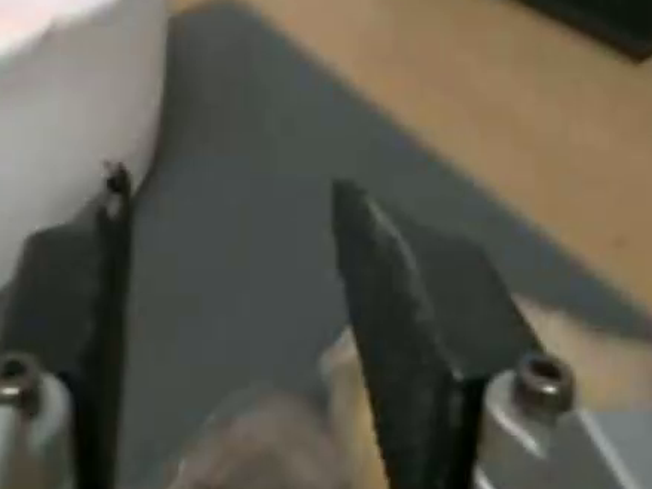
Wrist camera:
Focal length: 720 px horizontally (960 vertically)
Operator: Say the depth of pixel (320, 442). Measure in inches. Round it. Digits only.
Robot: 9
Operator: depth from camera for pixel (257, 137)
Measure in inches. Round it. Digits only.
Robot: 15
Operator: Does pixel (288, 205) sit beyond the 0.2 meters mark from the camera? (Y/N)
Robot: Y.
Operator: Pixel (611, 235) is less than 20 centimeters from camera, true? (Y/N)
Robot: N.
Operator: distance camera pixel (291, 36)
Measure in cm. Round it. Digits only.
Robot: 45
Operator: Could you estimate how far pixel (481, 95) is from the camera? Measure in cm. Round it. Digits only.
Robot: 41
